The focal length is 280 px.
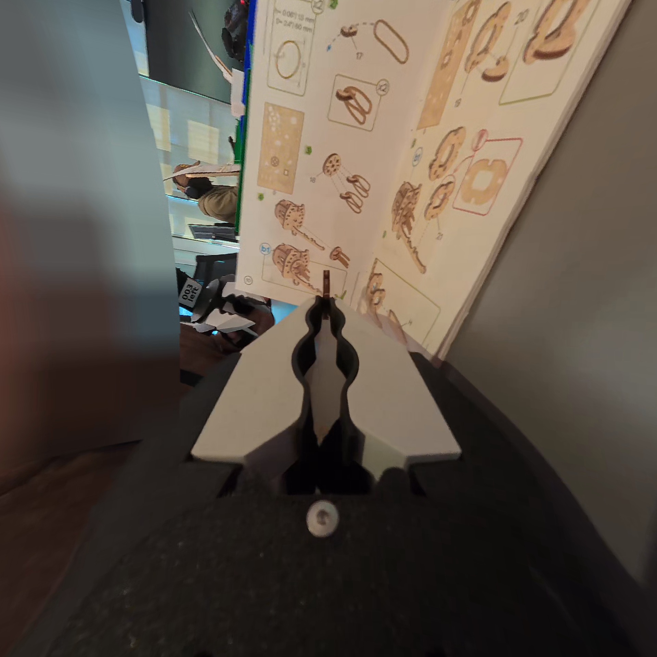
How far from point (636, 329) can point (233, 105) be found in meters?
1.339

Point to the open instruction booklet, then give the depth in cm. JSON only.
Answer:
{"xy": [391, 160], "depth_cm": 15.0}

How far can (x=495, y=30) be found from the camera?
9.4 centimetres

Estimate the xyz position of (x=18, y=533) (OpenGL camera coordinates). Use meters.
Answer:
(-0.203, -0.135, -0.181)

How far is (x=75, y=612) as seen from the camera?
42mm

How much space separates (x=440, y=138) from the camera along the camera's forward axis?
11.7 centimetres

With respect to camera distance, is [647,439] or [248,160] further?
[248,160]

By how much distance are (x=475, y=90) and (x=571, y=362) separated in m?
0.101

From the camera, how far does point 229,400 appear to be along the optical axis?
0.255 feet

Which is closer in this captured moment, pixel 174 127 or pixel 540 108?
pixel 540 108

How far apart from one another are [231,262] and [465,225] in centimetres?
184.4

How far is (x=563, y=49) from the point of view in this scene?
0.074 m

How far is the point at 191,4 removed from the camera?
259.8 centimetres

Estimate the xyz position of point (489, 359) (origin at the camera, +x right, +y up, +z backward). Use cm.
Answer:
(5.2, -1.0, -9.0)

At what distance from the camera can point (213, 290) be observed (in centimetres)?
40.7

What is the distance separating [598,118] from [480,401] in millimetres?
80

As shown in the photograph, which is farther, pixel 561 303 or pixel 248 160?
pixel 248 160

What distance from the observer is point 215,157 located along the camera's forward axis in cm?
463.8
